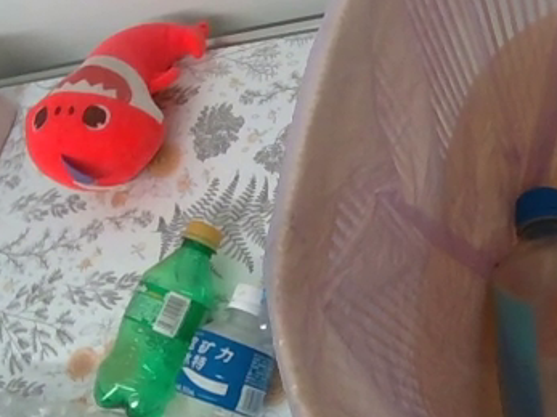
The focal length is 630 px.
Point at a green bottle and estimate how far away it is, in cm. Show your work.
Position in the image: (170, 303)
Endpoints: (123, 408), (209, 224)
Apparent size = sqrt((209 - 123)**2 + (408 - 224)**2) = 203 px
Physical size ~ 15.4 cm
Distance = focal length * physical size / apparent size = 630 * 15.4 / 203 = 47.8 cm
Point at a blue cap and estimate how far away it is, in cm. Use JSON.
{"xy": [541, 202], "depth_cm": 35.8}
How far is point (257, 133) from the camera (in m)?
0.583
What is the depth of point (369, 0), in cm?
19.1
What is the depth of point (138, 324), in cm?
47.7
